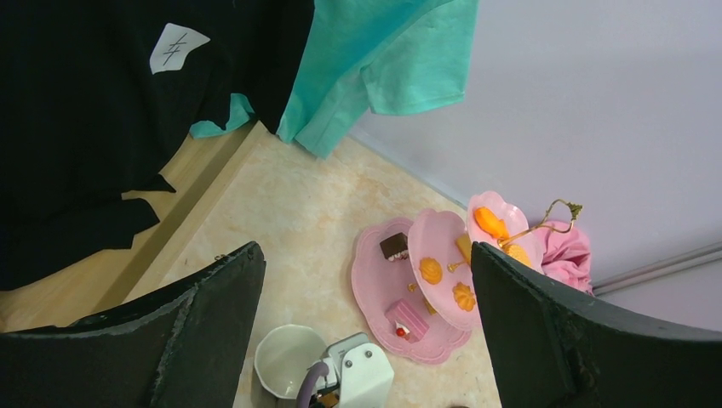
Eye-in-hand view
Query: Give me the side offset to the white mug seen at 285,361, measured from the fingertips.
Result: Roughly 3.9 inches left for the white mug seen at 285,361.
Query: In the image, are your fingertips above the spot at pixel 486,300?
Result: Yes.
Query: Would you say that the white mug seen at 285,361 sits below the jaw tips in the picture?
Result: Yes.
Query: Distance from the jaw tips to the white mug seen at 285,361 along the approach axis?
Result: 2.3 inches.
